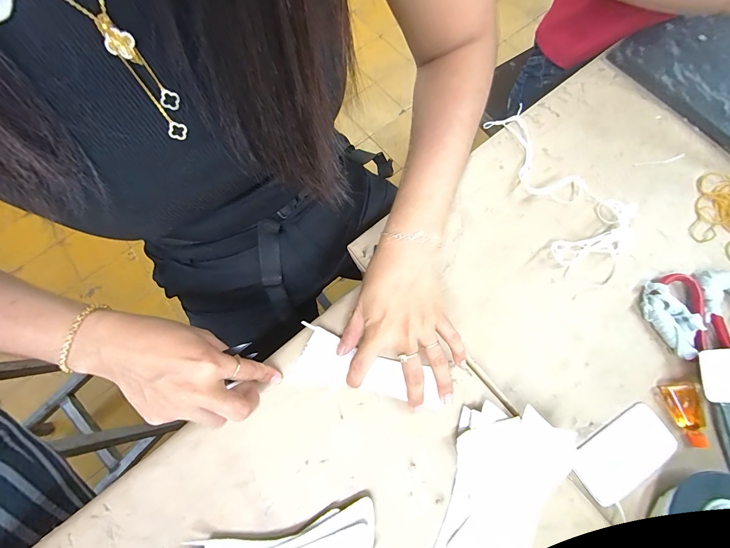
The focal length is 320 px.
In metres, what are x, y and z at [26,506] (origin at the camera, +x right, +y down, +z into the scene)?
(-0.485, 0.332, 0.462)

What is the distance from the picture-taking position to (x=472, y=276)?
0.390m

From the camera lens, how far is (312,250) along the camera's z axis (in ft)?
1.286

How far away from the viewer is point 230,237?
1.187 feet

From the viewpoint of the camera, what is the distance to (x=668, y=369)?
1.165 feet

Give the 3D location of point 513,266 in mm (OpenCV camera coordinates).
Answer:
(182, -9, 397)

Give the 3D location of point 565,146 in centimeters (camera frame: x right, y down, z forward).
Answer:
(27.1, -17.2, 43.6)

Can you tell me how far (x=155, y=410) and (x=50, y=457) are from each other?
1.564 feet

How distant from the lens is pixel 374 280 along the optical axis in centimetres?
29.2

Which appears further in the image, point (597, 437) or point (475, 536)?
point (597, 437)

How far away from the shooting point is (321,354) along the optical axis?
1.095ft

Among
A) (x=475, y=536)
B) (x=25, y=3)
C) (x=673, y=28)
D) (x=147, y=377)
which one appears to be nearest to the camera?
(x=25, y=3)

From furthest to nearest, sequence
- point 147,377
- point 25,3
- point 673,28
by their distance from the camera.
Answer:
point 673,28 → point 147,377 → point 25,3

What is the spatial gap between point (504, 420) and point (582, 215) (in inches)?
11.01

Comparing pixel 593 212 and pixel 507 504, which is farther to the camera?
pixel 593 212

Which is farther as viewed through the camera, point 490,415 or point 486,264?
point 486,264

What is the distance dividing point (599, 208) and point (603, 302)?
0.402 ft

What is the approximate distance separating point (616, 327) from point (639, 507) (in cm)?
17.7

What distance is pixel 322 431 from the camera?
1.044 feet

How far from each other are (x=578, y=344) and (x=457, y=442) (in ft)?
0.607

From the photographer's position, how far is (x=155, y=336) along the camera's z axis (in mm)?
264

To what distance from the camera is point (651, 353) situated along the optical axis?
0.362 m

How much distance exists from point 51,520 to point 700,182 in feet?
3.345
